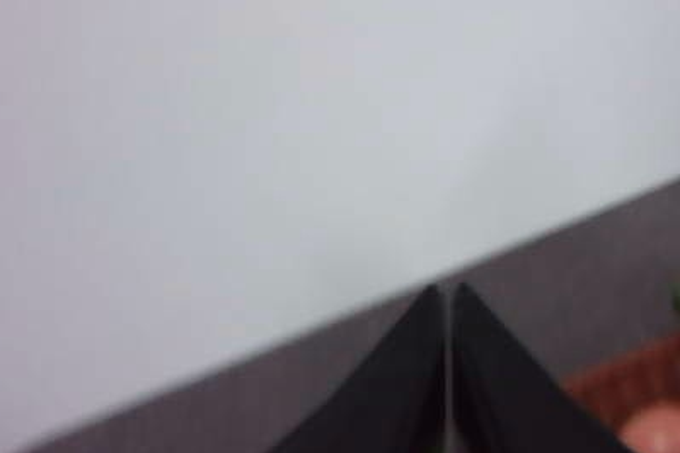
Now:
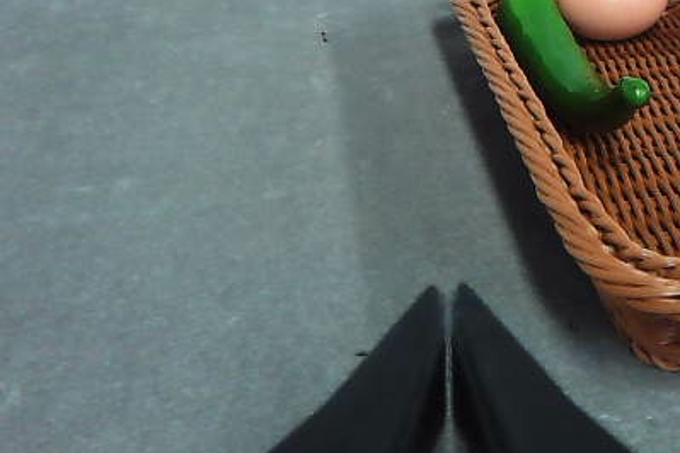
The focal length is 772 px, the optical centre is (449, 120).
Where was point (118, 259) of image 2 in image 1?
out of view
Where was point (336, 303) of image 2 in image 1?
out of view
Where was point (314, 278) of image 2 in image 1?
out of view
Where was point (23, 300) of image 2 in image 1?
out of view
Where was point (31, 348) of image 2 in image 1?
out of view
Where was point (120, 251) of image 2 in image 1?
out of view
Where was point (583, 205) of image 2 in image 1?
out of view
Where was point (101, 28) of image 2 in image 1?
out of view
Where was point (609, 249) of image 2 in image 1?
out of view
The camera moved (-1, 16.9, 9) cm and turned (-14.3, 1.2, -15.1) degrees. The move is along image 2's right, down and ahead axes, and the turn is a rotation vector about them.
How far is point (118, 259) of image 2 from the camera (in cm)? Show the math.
In image 1: out of view, so can't triangulate
Estimated depth ≈ 31.5 cm
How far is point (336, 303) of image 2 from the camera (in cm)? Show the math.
In image 1: out of view, so can't triangulate
Estimated depth ≈ 29.1 cm
